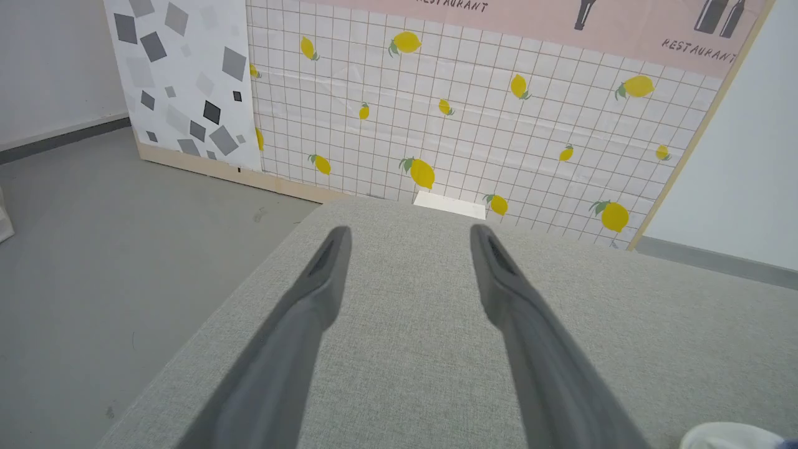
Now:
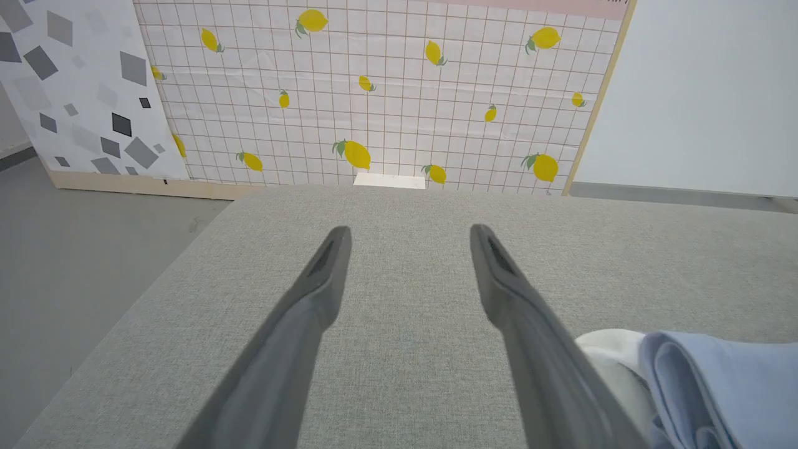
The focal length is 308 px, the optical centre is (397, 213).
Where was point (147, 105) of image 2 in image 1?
[239, 98]
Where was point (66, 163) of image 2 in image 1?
[155, 138]
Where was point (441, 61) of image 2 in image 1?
[525, 95]
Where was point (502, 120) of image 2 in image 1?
[577, 162]
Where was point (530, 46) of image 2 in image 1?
[620, 92]
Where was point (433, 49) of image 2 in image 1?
[519, 83]
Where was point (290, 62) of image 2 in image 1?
[377, 78]
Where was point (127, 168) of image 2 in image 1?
[208, 152]
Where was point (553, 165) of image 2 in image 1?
[624, 215]
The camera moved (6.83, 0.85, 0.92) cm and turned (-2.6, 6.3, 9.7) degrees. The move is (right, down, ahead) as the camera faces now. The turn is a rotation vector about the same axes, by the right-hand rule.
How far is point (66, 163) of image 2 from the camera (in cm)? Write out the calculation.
Match in image 1: (155, 138)
Lens distortion: too large to triangulate
Estimated depth ≈ 97.4 cm
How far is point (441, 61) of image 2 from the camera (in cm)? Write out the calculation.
Match in image 1: (525, 95)
Lens distortion: small
Without the rotation = (525, 95) rotated by (2.6, -6.3, -9.7) degrees = (467, 66)
Parallax in x = 467 − 441 = 26 px
Pixels from centre = 467 − 397 = 70 px
Depth = (focal length × move right − pixels from centre × move ahead) / parallax = (308 × 6.83 − 70 × 0.92) / 26 = (2103.64 − 64.4) / 26 = 2039.24 / 26 = 78.4 cm
